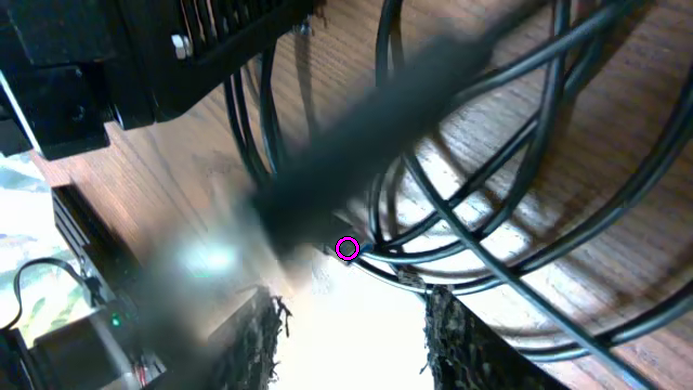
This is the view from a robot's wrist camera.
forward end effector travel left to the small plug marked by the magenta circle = 6.8 centimeters.
